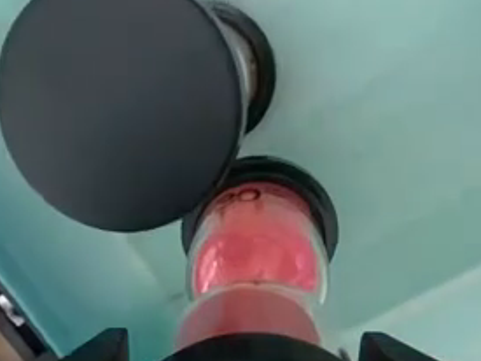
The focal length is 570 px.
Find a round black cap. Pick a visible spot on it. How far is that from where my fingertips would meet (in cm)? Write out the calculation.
Where the fingertips would meet: pixel (241, 355), depth ≈ 11.0 cm
Round black cap: pixel (119, 83), depth ≈ 9.8 cm
Ahead = object depth - fingertip depth = 9.8 - 11.0 = -1.2 cm
Right of the fingertips ≈ -2.2 cm
Down from the fingertips ≈ -4.9 cm
Total distance = √(ahead² + right² + down²) = √((-1.2)² + (-2.2)² + (-4.9)²) = 5.5 cm
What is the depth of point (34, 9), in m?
0.097
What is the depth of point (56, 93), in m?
0.101
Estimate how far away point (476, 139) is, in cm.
18.3
